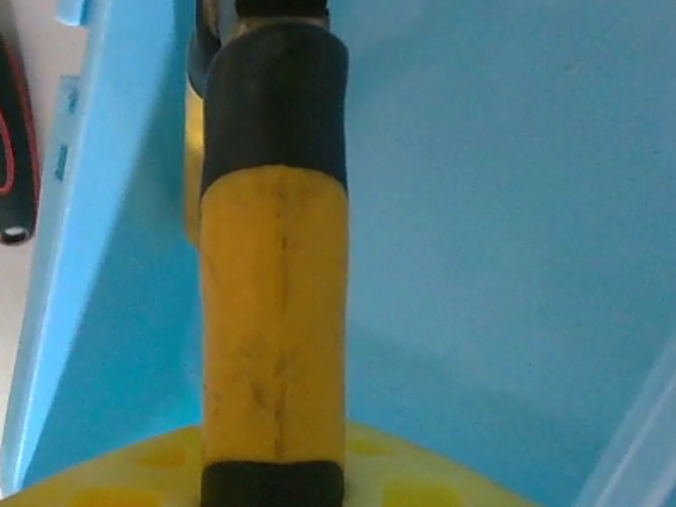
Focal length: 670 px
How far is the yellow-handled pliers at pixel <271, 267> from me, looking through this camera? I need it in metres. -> 0.060 m.
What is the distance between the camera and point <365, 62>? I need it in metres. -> 0.162 m.
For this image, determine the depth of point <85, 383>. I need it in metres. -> 0.147 m.
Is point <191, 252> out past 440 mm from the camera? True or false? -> False.
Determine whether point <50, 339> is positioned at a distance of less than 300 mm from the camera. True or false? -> True.
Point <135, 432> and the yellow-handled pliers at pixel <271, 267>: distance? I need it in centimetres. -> 14.1 cm.
